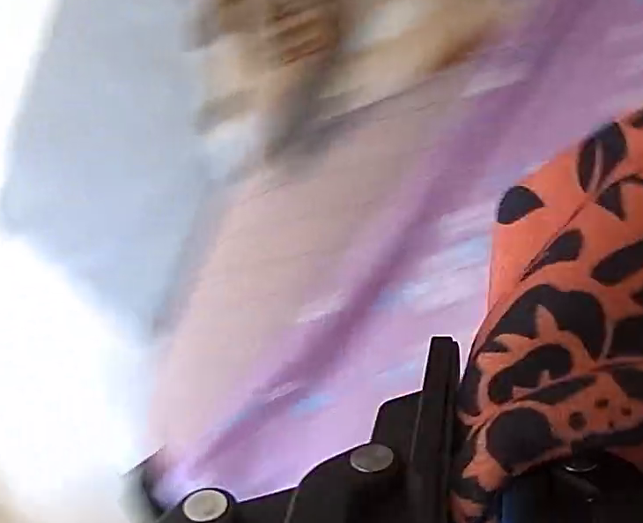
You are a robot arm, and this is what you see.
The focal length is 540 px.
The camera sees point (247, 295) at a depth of 57.1 cm.
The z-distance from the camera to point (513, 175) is 37.4 cm.
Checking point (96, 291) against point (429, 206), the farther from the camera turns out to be point (96, 291).
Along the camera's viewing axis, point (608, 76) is 30.3 cm out.
